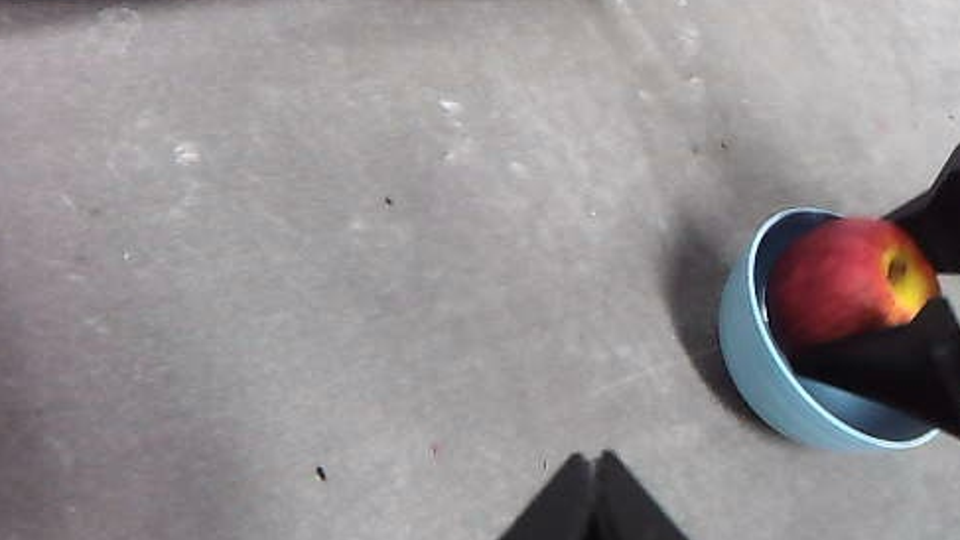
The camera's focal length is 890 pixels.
> Robot, how far forward along the approach axis is the apple from your fingertips? Use a full sentence.
Moving straight along its axis, the tool tip reaches the level of the apple after 25.7 cm.
> In this image, is the blue bowl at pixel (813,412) less than 60 cm from the tips of the fingers? True or false?
True.
> What side-to-side motion aligns the claw with the apple? Use a full sentence.
The TCP must translate sideways to align with the apple, by 11.1 cm right.
